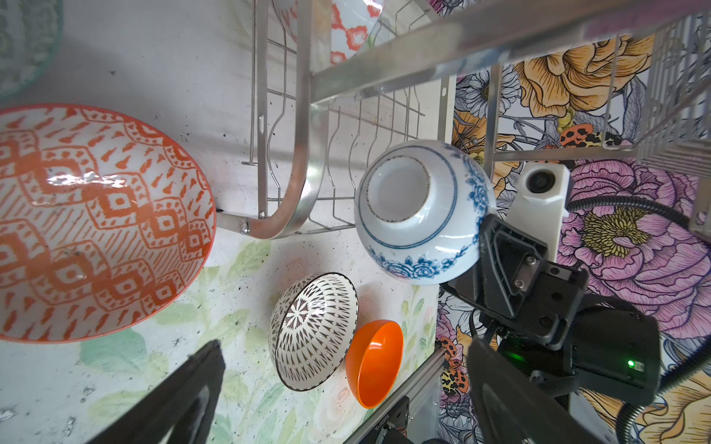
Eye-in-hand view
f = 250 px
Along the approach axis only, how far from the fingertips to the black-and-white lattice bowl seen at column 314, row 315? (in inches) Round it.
6 inches
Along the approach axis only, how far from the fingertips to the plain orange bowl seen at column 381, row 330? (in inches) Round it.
8 inches
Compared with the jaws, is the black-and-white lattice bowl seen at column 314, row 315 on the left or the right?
Left
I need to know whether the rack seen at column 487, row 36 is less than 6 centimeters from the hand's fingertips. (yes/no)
No
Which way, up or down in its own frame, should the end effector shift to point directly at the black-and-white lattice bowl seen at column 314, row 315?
Down
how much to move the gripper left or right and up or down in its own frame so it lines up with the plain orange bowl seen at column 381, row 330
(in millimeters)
Right 56 millimeters, then down 227 millimeters
